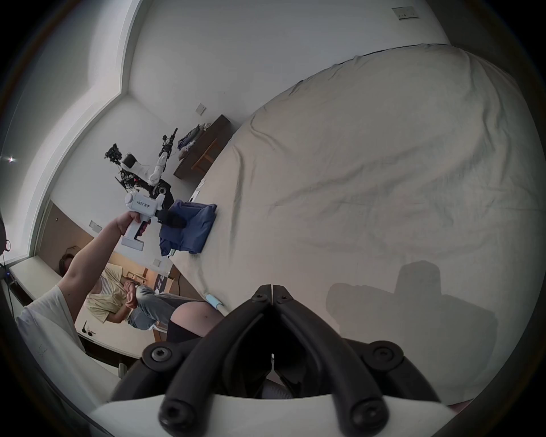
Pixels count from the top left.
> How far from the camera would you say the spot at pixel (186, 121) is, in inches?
Depth: 69.5 inches.
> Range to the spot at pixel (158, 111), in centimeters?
It's roughly 163.6 centimeters from the lens.
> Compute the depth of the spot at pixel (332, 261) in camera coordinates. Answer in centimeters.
That's 19.6 centimeters.
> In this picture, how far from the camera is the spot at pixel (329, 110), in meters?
Roughly 0.418 meters.
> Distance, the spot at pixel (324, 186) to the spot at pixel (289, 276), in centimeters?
My estimate is 16.4 centimeters.
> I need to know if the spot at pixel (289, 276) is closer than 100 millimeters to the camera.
no
